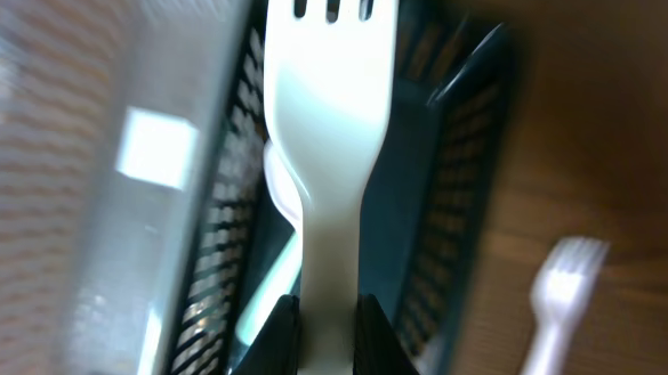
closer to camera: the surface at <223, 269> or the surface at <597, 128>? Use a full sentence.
Comparing the surface at <223, 269> with the surface at <597, 128>, the nearer to the camera is the surface at <223, 269>.
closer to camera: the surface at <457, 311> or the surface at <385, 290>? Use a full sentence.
Comparing the surface at <457, 311> with the surface at <385, 290>, the nearer to the camera is the surface at <457, 311>.
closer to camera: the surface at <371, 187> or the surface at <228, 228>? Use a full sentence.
Comparing the surface at <371, 187> with the surface at <228, 228>, the nearer to the camera is the surface at <228, 228>.
